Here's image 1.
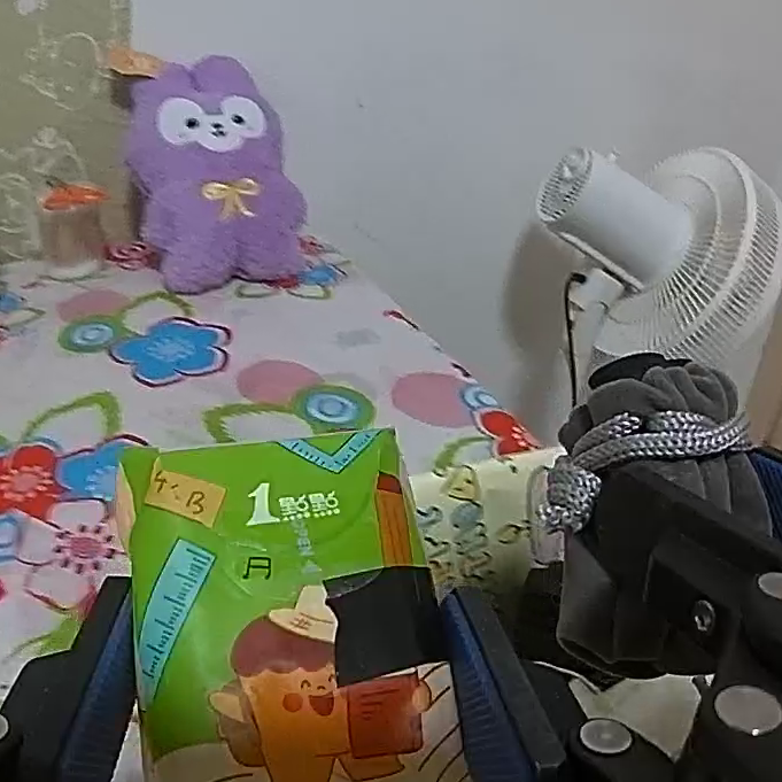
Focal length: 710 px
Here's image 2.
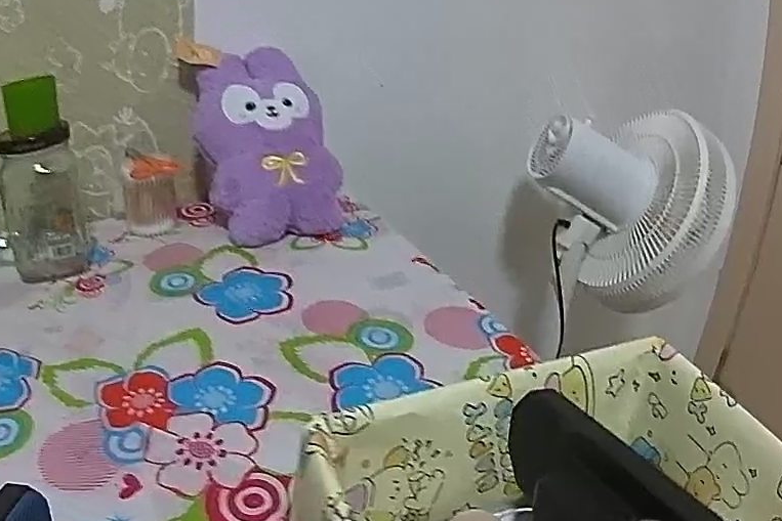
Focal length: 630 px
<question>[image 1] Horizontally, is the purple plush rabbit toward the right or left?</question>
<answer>left</answer>
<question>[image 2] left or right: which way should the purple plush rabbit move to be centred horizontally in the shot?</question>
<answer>right</answer>
